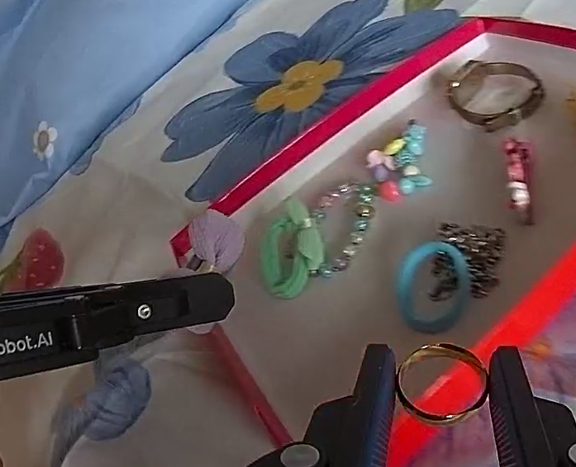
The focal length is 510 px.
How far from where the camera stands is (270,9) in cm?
58.0

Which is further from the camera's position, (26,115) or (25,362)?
(26,115)

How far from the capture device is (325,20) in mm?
499

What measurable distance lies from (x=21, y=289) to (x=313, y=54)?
0.373 meters

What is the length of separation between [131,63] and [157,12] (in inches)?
2.76

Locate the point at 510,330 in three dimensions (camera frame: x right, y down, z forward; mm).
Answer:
(75, 34, 161)

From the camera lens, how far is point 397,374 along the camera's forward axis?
11.9 cm

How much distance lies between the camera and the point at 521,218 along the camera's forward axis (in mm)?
222

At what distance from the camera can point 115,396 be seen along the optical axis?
246mm

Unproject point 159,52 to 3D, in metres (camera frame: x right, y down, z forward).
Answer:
(-0.173, -0.222, 0.603)

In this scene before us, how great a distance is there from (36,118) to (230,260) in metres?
0.503

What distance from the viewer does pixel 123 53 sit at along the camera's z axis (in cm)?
58.8

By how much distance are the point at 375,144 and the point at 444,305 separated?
0.492ft

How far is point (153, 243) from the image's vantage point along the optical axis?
0.378 meters

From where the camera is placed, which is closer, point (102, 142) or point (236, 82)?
point (236, 82)

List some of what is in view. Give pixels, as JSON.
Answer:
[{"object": "blue ring", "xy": [433, 286]}, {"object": "gold ring", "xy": [441, 381]}]

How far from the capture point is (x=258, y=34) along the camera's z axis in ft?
1.815

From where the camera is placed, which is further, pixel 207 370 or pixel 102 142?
pixel 102 142
